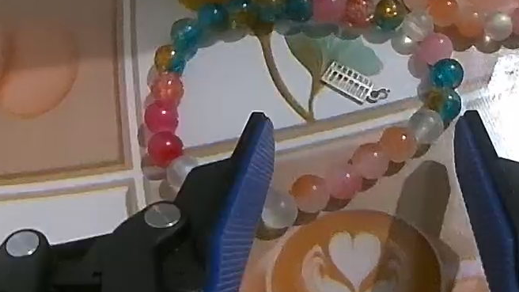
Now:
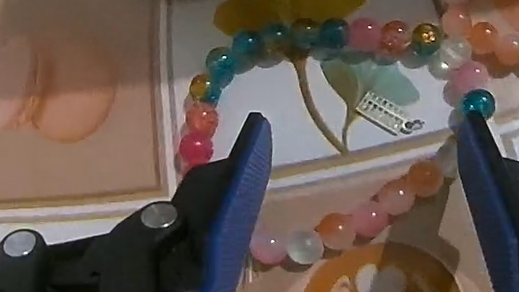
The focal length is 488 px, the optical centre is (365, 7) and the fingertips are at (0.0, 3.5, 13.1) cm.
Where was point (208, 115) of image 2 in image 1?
[172, 85]
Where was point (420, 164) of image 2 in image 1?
[392, 130]
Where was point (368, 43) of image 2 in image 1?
[332, 16]
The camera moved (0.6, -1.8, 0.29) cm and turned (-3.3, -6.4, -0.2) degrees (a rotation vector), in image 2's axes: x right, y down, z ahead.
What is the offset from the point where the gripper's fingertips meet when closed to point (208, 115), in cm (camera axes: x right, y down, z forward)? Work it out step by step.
Match in image 1: (172, 85)
Lens distortion: significant, but it mostly cancels in the depth
Corrected for the turn = (172, 85) rotated by (3.3, 6.4, 0.2) degrees = (234, 54)
Shift in y = 54 − 115 = -61 px
Pixels from centre = 54 − 7 = 47 px
Depth = (focal length × move down − pixels from centre × move ahead) ÷ shift = (488 × (-1.8) − 47 × 0.29) ÷ (-61) = (-878.4 − 13.63) ÷ (-61) = -892.03 ÷ (-61) = 14.6 cm
Right of the camera ≈ -5.0 cm
Down from the camera ≈ 3.4 cm
From the fingertips = (right, down, depth) − fingertips = (-5.0, 3.4, 14.6) − (0.0, 3.5, 13.1) = (-5.0, -0.1, 1.5) cm
If I closed now, would that point be between the fingertips? no
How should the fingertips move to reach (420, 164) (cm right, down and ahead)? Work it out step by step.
Match in image 1: (392, 130)
Lens distortion: small
Corrected for the turn = (392, 130) rotated by (3.3, 6.4, 0.2) degrees = (446, 102)
Shift in y = 102 − 164 = -62 px
Pixels from centre = 102 − 7 = 95 px
Depth = (focal length × move down − pixels from centre × move ahead) ÷ shift = (488 × (-1.8) − 95 × 0.29) ÷ (-62) = (-878.4 − 27.55) ÷ (-62) = -905.95 ÷ (-62) = 14.6 cm
Right of the camera ≈ 1.7 cm
Down from the camera ≈ 4.9 cm
From the fingertips = (right, down, depth) − fingertips = (1.7, 4.9, 14.6) − (0.0, 3.5, 13.1) = (1.7, 1.4, 1.5) cm
If I closed now, would that point be between the fingertips? maybe
